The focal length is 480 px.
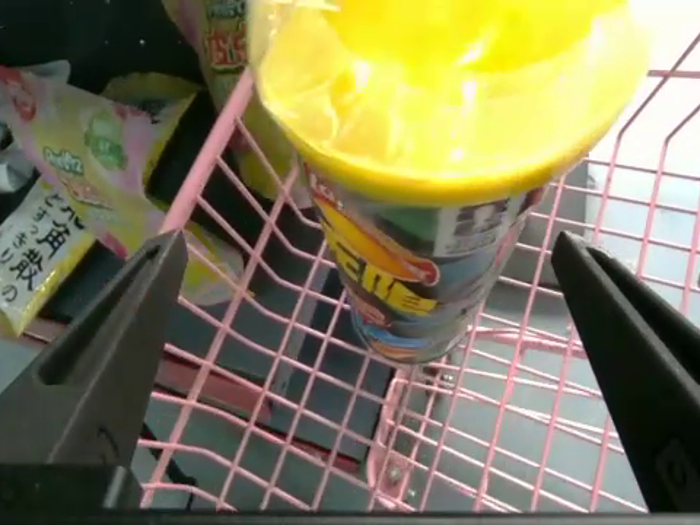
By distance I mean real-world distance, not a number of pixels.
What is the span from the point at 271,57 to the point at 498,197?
46 mm

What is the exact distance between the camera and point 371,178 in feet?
0.261

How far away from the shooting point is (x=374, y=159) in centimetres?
7.8

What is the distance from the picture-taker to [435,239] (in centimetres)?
9.8

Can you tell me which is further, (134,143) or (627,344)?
(134,143)

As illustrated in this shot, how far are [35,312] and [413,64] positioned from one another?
0.483 metres

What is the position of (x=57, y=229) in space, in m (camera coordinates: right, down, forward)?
(-0.291, -0.033, 0.465)

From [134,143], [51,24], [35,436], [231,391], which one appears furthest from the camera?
[51,24]

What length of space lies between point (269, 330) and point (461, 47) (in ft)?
1.117

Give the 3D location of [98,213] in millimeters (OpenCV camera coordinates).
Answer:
(-189, -36, 352)

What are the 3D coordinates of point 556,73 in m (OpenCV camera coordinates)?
(0.032, -0.030, 0.077)

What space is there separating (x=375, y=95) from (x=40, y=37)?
627 millimetres

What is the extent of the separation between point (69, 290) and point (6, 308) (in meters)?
0.057

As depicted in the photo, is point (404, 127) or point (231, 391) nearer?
point (404, 127)

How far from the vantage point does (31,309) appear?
17.24 inches

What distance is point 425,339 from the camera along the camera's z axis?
0.197 metres

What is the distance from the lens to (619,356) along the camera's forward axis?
0.324ft

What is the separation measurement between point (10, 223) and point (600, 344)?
555mm

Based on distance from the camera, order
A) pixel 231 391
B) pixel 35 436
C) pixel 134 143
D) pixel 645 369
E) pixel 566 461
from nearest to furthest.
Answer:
1. pixel 35 436
2. pixel 645 369
3. pixel 134 143
4. pixel 231 391
5. pixel 566 461

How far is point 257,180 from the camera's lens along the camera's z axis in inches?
16.39

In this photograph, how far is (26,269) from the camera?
17.79 inches

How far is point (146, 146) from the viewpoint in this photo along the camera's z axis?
0.253 metres
